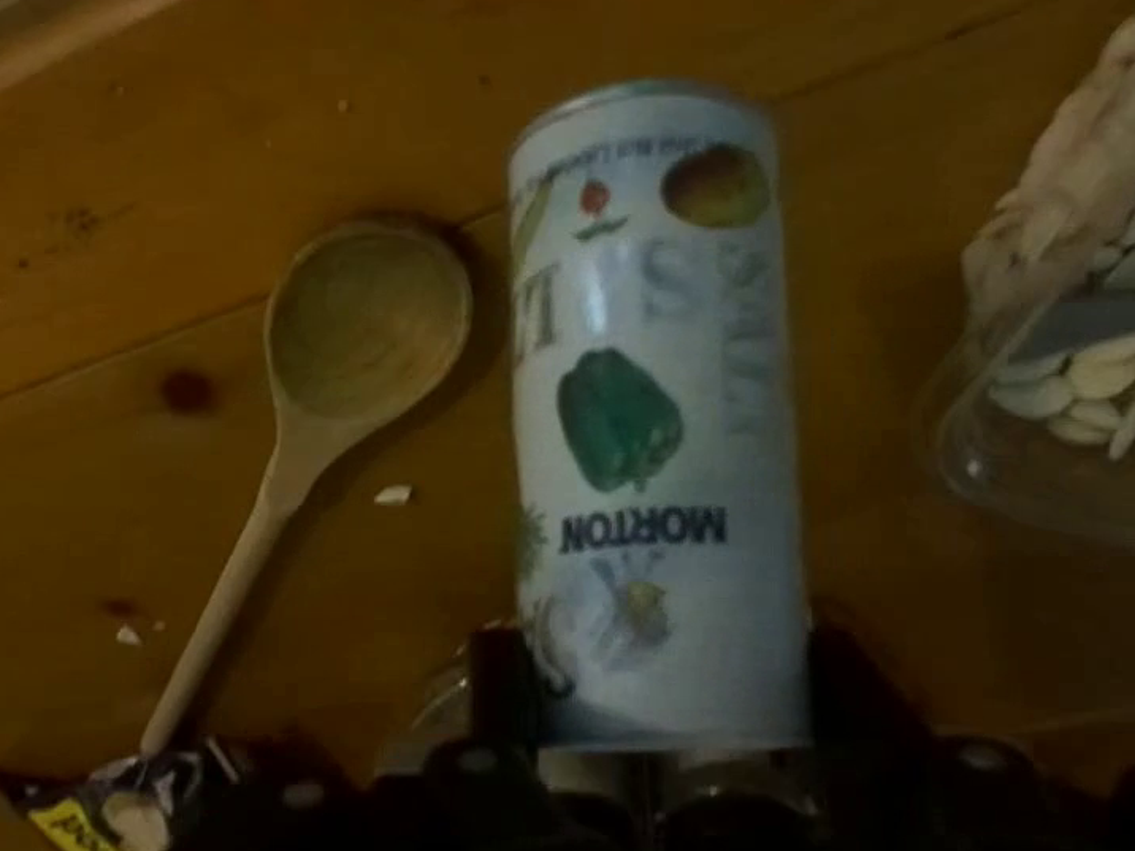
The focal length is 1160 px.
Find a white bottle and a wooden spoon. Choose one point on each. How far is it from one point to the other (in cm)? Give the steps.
White bottle: pixel (657, 403), depth ≈ 15.0 cm
Wooden spoon: pixel (343, 371), depth ≈ 33.9 cm
Offset across the image ≈ 6.8 cm
Depth offset = 33.9 - 15.0 = 18.9 cm
Total distance = √(offset across the image² + depth offset²) = √(6.8² + 18.9²) = 20.1 cm
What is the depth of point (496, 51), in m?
0.273
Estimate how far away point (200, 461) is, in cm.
38.3
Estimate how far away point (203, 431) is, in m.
0.372
